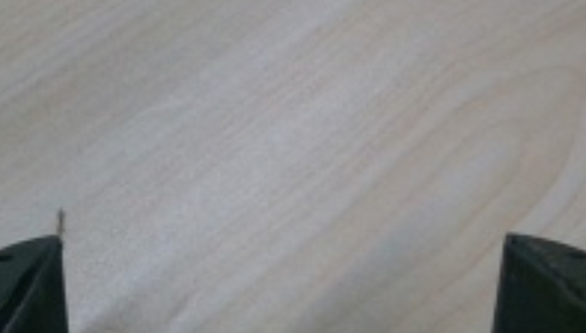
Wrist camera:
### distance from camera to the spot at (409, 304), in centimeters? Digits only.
12.4

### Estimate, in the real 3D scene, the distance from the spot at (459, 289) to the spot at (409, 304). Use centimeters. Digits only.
1.1

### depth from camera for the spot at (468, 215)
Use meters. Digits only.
0.135

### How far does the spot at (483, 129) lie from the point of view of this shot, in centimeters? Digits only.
14.6

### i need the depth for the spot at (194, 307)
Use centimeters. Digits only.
11.6

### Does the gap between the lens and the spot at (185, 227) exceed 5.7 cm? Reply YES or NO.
YES

